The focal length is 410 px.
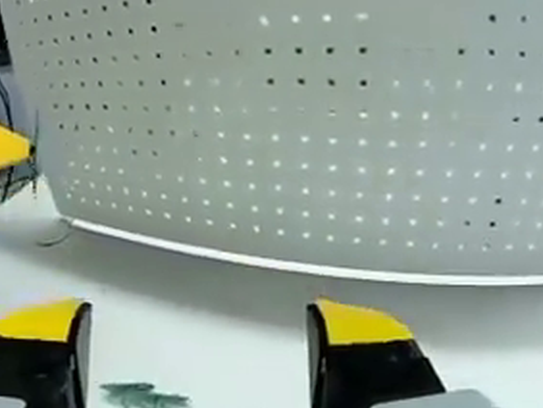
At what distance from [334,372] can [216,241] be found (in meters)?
0.369

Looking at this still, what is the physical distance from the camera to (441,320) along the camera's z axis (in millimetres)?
352

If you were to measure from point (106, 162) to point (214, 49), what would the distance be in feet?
0.646

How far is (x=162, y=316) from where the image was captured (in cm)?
38.4

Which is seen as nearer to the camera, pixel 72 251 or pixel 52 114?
pixel 52 114

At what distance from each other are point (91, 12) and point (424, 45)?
0.984ft

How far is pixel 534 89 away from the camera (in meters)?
0.263

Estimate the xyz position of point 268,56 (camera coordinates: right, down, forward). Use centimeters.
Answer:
(0.0, -11.6, 30.9)

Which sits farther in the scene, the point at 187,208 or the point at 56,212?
the point at 56,212

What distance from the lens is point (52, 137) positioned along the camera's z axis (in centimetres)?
43.7

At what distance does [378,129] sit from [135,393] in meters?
0.290

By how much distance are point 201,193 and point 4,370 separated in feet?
1.145

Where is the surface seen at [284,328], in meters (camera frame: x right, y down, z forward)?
(0.015, 0.116, 0.367)

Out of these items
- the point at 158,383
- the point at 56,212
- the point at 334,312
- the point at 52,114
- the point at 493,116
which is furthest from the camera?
the point at 56,212

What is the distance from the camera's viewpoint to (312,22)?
283 millimetres

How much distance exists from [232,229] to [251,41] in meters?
0.199

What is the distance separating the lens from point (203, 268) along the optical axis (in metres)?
0.442

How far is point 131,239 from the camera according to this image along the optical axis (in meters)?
0.488

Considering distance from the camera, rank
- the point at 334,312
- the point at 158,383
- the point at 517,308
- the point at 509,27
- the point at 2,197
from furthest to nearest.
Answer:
the point at 2,197, the point at 517,308, the point at 158,383, the point at 509,27, the point at 334,312

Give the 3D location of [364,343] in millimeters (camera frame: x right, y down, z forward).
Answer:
(23, 33, 91)

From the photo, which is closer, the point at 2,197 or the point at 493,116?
the point at 493,116

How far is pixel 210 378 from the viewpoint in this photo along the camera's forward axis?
1.064ft

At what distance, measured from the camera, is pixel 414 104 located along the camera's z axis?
299mm
